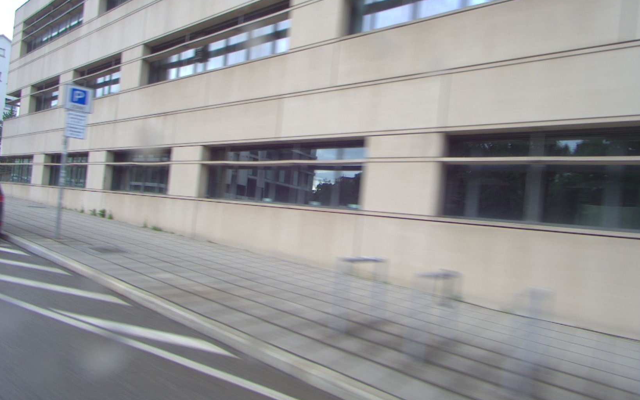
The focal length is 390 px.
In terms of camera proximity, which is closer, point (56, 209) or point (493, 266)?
point (493, 266)

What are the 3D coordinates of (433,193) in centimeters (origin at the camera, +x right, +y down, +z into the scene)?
(238, -12, 803)

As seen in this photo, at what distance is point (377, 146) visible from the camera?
896 centimetres

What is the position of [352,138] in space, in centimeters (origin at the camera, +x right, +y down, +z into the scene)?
(82, -146, 963)

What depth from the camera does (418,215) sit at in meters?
8.18

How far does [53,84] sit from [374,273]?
79.4 ft

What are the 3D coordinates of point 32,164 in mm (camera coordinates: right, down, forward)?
(-17166, -2023, 23840)

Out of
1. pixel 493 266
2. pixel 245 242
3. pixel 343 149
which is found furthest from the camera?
pixel 245 242

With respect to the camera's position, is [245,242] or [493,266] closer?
[493,266]

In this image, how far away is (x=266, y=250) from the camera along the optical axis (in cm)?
1092

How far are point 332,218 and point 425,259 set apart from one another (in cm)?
259

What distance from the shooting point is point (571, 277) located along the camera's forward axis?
6.35 metres

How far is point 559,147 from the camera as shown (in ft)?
23.5

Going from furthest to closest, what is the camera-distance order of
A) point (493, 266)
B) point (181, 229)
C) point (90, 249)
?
point (181, 229)
point (90, 249)
point (493, 266)

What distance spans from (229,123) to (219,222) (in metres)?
3.04

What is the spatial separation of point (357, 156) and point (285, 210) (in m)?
2.43

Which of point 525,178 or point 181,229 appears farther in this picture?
point 181,229

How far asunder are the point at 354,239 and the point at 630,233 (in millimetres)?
5251

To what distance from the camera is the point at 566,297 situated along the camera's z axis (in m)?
6.36

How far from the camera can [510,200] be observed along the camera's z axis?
764 centimetres

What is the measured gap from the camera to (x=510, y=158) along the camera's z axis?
7.48 metres

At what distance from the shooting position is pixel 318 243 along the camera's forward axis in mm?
9833

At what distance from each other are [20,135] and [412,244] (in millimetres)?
27928
